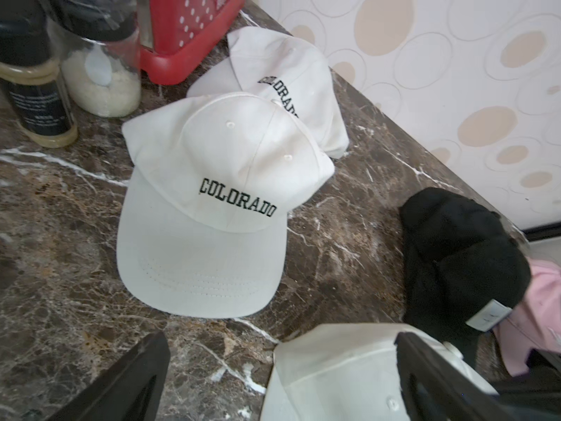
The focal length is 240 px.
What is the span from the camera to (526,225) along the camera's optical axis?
73.5cm

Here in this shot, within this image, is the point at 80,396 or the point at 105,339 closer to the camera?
the point at 80,396

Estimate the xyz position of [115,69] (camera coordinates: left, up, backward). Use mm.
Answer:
(145, 116, -206)

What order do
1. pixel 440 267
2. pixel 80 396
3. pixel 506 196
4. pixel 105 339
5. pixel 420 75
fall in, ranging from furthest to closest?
pixel 506 196
pixel 420 75
pixel 440 267
pixel 105 339
pixel 80 396

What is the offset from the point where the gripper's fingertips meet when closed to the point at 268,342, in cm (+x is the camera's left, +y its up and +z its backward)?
(1.3, -8.1, -15.4)

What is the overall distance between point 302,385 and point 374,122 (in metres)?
0.469

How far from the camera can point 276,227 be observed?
29.3 cm

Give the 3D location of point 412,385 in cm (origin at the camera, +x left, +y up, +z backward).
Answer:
(-4.7, -5.8, -8.4)

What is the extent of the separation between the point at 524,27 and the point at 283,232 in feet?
1.744

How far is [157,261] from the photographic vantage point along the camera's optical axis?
211 millimetres

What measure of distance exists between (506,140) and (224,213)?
27.35 inches

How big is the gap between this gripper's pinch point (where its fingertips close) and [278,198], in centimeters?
15.4

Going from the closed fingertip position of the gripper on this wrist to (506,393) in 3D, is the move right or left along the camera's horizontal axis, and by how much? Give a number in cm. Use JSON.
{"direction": "right", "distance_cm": 18.2}

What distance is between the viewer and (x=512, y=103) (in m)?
0.496

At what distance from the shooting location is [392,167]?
47.5 centimetres

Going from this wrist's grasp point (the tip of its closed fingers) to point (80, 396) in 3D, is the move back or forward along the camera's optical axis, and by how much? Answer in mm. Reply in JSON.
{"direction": "back", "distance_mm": 31}

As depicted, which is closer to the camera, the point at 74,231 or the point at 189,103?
the point at 74,231

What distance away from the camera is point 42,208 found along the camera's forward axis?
0.197m

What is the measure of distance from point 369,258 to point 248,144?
247 millimetres

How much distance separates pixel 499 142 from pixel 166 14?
72.4 cm

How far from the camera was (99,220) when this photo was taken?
0.703ft

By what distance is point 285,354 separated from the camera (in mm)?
226

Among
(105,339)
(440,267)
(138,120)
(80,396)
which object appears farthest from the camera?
(440,267)

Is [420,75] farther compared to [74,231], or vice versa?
[420,75]

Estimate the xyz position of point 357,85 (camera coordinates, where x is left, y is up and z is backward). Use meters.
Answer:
(-0.177, 0.271, -0.543)

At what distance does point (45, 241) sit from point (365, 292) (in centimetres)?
35.5

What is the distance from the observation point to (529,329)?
419 millimetres
